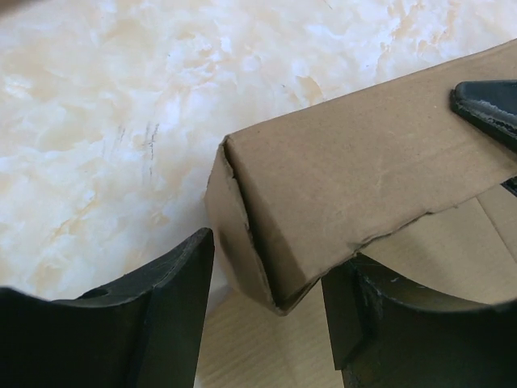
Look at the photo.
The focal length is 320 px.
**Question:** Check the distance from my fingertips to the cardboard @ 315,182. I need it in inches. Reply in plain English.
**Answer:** Looks like 2.4 inches.

